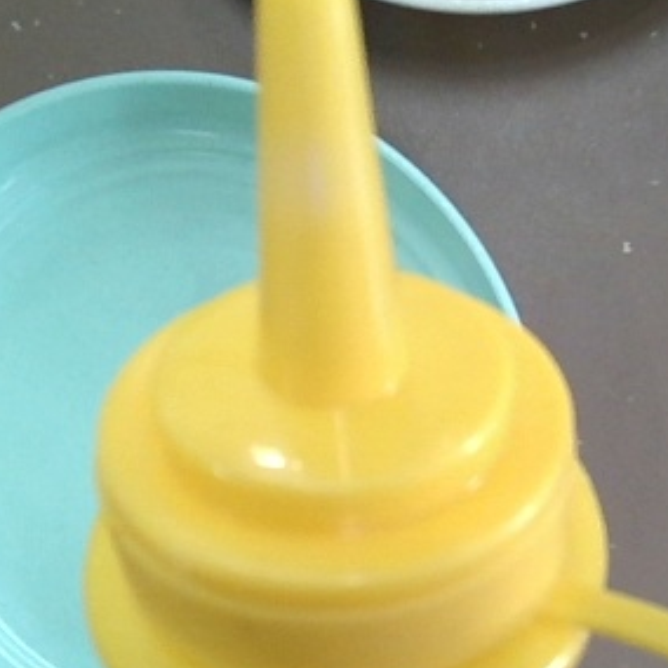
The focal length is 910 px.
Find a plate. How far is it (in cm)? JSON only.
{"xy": [92, 210], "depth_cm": 25.4}
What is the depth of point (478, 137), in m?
0.262
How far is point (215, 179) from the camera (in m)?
0.252
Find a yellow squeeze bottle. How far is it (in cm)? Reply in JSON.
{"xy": [349, 504], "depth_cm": 7.7}
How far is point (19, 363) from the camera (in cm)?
26.1
